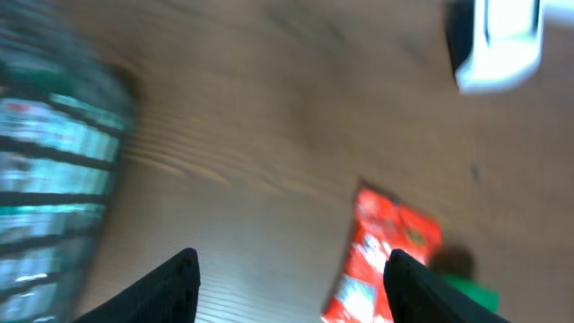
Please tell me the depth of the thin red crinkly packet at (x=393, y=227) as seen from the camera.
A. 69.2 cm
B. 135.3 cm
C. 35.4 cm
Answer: C
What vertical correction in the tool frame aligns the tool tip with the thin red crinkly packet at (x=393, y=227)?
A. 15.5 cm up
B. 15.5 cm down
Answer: B
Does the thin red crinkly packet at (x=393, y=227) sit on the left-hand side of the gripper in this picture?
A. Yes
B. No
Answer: B
